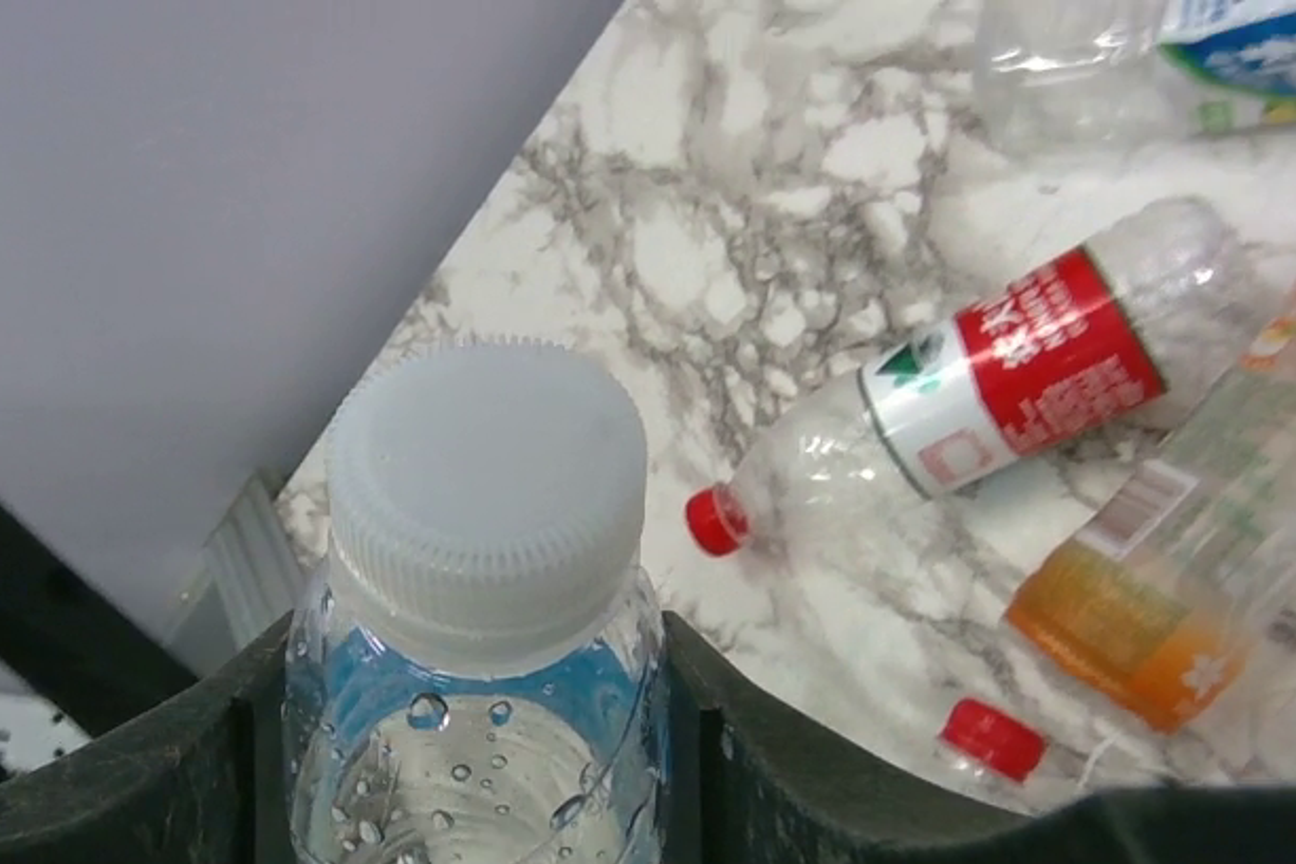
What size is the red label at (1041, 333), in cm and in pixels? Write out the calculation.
True span ≈ 6.1 cm
Opposite edges: (1013, 281), (1092, 426)
Span in the image = √((1092 − 1013)² + (426 − 281)²) = 165 px
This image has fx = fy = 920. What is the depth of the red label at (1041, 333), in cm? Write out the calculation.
Depth = focal length × true span ÷ span in the image = 920 × 6.1 ÷ 165 = 34.0 cm
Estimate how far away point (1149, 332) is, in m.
0.31
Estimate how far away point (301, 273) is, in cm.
70.1
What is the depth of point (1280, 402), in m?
0.27
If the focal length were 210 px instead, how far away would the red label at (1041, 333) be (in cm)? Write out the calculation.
Depth = focal length × true span ÷ span in the image = 210 × 6.1 ÷ 165 = 7.8 cm
